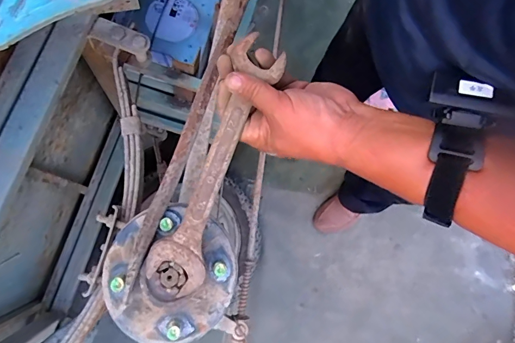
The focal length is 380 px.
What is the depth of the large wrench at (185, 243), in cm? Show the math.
Edges: (256, 33), (154, 288)
True size parallel to the image plane ≈ 26.3 cm
Size in the image = sqrt((256 - 154)^2 + (288 - 33)^2) = 275 px
Distance = focal length * true size / size in the image = 380 * 26.3 / 275 = 36.3 cm
